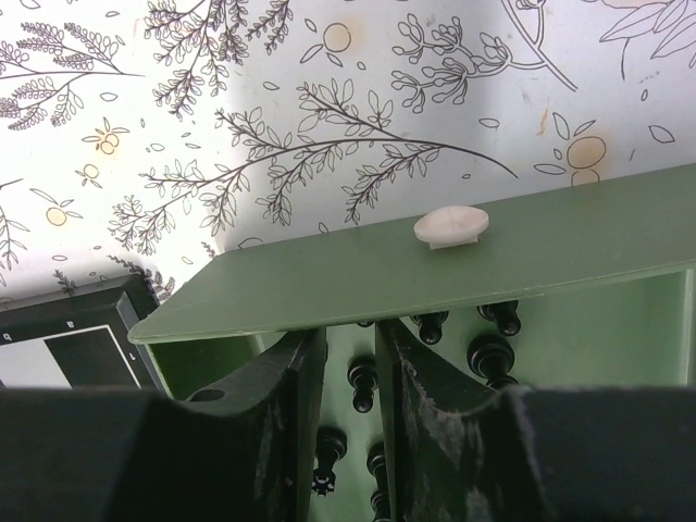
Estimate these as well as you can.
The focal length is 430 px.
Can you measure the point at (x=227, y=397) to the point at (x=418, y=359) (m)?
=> 0.043 m
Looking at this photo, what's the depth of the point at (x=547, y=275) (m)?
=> 0.099 m
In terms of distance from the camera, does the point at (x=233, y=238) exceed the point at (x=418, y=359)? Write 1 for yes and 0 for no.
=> 1
